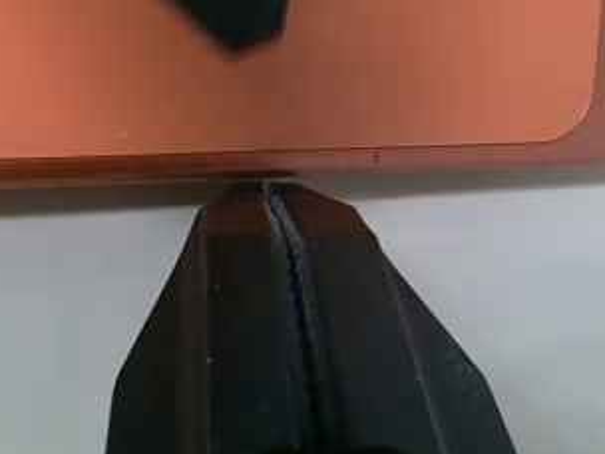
Of the point at (34, 206) and the point at (524, 180), nearest the camera position is the point at (34, 206).
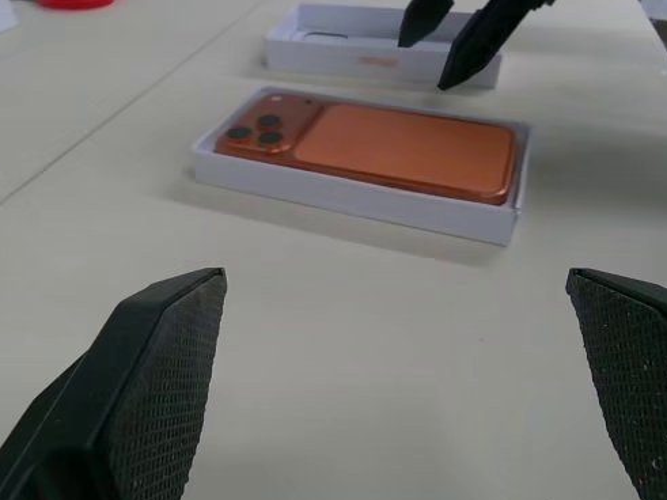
Of the point at (8, 190) and the point at (400, 84), nearest the camera position is the point at (8, 190).
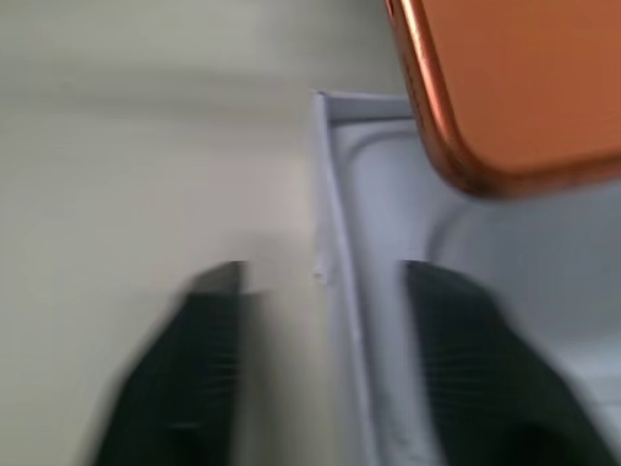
Of the point at (474, 134) and the point at (344, 264), nearest the camera position is the point at (474, 134).
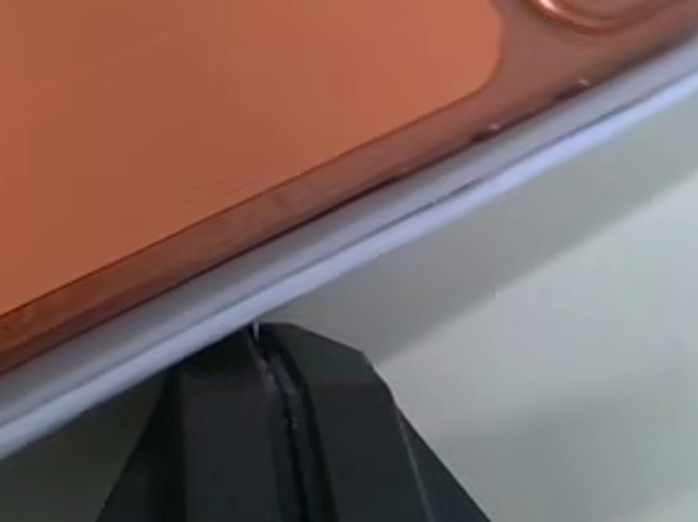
Of the point at (462, 179) and the point at (311, 364), nearest the camera position is the point at (311, 364).
